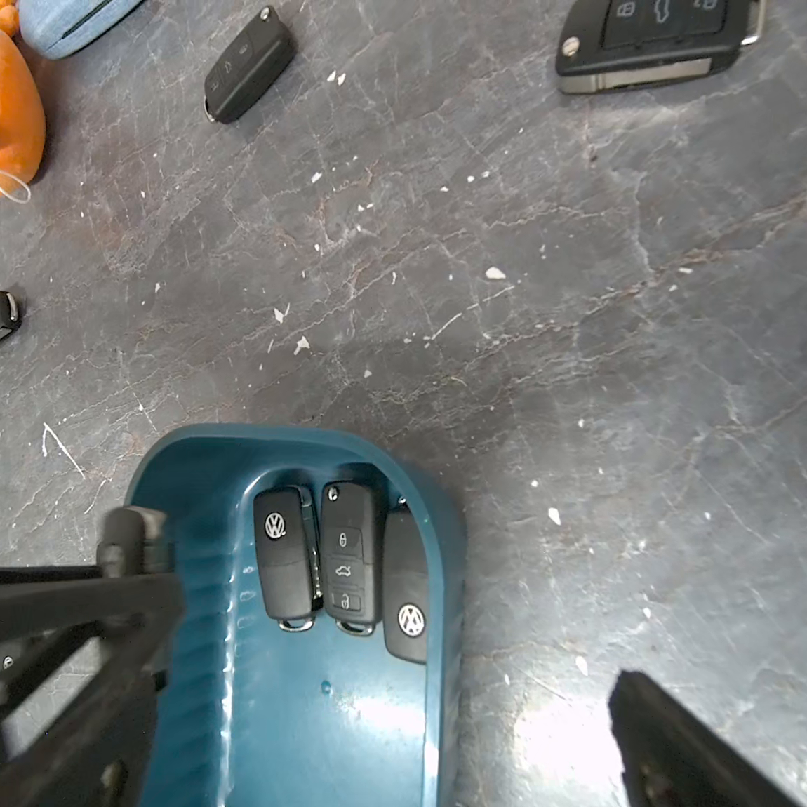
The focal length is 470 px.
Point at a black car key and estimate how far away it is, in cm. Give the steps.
Location: (262, 48)
Endpoints: (226, 50), (269, 87)
Apparent span = sqrt((269 - 226)^2 + (87 - 50)^2) = 57 px
Actual span ≈ 3.3 cm
Distance = focal length * actual span / apparent span = 470 * 3.3 / 57 = 27.2 cm
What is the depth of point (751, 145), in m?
0.178
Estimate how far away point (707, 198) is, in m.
0.183
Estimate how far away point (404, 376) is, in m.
0.237
